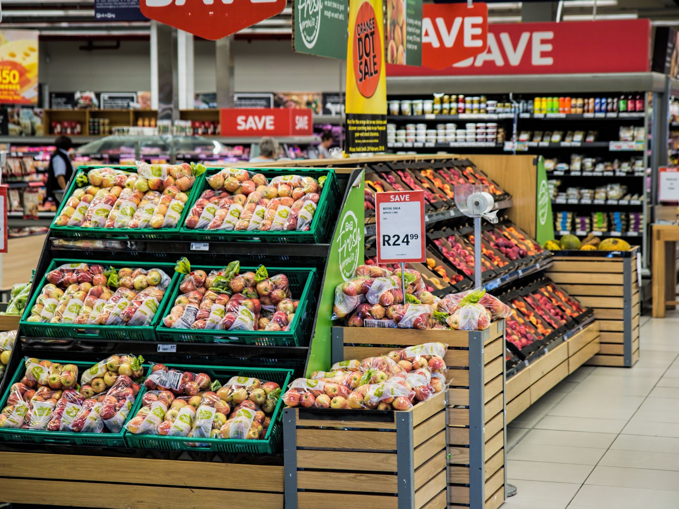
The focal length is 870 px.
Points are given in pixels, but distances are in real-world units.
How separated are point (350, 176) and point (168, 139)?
316 inches

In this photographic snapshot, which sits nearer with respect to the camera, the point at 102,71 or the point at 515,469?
the point at 515,469

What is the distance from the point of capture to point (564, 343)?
6.25 meters

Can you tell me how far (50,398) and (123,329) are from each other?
42 cm

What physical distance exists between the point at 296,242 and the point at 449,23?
177 inches

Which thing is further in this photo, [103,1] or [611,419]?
[103,1]

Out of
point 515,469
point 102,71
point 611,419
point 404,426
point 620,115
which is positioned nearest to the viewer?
point 404,426

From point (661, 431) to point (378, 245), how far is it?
8.51 feet

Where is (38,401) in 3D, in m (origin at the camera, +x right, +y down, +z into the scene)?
(-1.27, 0.62, 3.66)

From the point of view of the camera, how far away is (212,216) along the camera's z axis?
13.0 feet

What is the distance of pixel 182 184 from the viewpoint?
4182 mm

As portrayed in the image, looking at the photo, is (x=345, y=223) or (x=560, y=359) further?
(x=560, y=359)

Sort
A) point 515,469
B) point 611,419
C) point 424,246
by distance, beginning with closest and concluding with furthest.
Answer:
point 424,246
point 515,469
point 611,419

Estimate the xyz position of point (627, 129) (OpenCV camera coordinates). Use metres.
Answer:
(3.21, -1.40, 9.79)

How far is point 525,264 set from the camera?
6362mm

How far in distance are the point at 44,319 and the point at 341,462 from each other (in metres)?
1.57

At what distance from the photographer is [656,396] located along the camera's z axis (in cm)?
628

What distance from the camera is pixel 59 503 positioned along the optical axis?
3604mm

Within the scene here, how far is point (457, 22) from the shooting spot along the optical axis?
25.4ft

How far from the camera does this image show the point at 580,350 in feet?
21.9

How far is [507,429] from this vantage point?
550 centimetres

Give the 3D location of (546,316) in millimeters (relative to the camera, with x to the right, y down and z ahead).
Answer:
(1492, 447, 6321)

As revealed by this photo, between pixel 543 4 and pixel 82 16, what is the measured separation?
39.3ft
